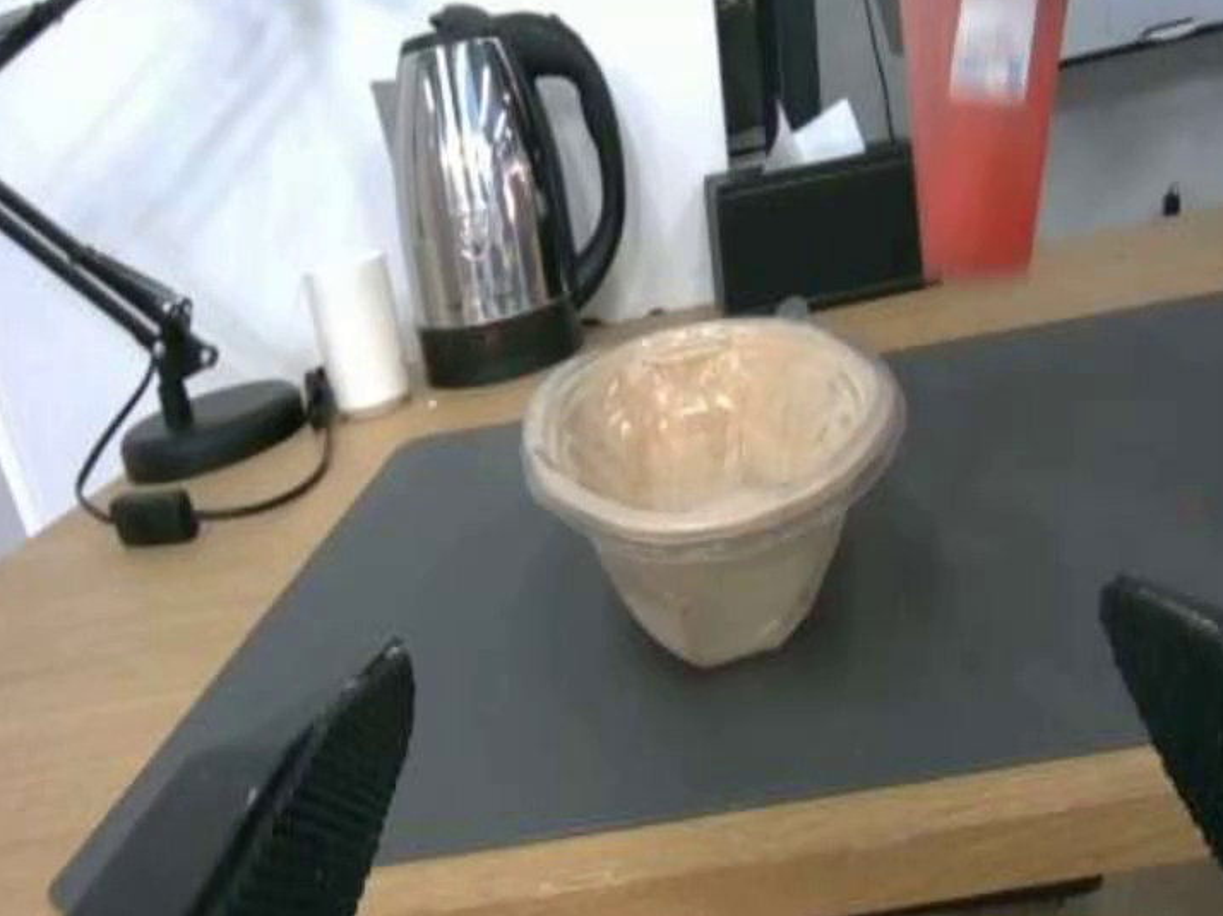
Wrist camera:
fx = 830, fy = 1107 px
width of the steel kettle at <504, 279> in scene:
20 centimeters.
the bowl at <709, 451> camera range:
40 centimeters.
